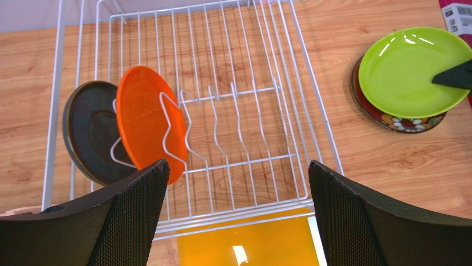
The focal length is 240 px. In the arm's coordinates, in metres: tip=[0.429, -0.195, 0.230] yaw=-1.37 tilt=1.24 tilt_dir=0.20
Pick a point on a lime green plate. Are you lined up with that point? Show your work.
Lime green plate: pixel (418, 52)
Going straight down, the gripper lands at: (238, 200)
Offset right in the image ≈ 0.293 m
Offset up in the image ≈ 0.233 m
Image right, in the arm's axes = (cos(yaw), sin(yaw)) = (cos(-1.37), sin(-1.37)) = (0.199, -0.980)
Image up, in the arm's axes = (-sin(yaw), cos(yaw)) = (0.980, 0.199)
Move = offset right × image right + offset up × image up = 0.293 × (0.199, -0.980) + 0.233 × (0.980, 0.199) = (0.287, -0.241) m
Target = tip + move = (0.429, -0.195) + (0.287, -0.241) = (0.716, -0.436) m
Length of the move = √(0.287² + (-0.241)²) = 0.375 m
Lined up (within 0.02 m)? 0.375 ≥ 0.02, so no
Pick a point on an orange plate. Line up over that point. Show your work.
Orange plate: pixel (143, 126)
Going straight down, the gripper lands at: (238, 200)
Offset right in the image ≈ -0.108 m
Offset up in the image ≈ 0.068 m
Image right, in the arm's axes = (cos(yaw), sin(yaw)) = (cos(-1.37), sin(-1.37)) = (0.199, -0.980)
Image up, in the arm's axes = (-sin(yaw), cos(yaw)) = (0.980, 0.199)
Move = offset right × image right + offset up × image up = -0.108 × (0.199, -0.980) + 0.068 × (0.980, 0.199) = (0.045, 0.119) m
Target = tip + move = (0.429, -0.195) + (0.045, 0.119) = (0.474, -0.076) m
Length of the move = √(0.045² + 0.119²) = 0.127 m
Lined up before the move (within 0.02 m)? 0.127 ≥ 0.02, so no
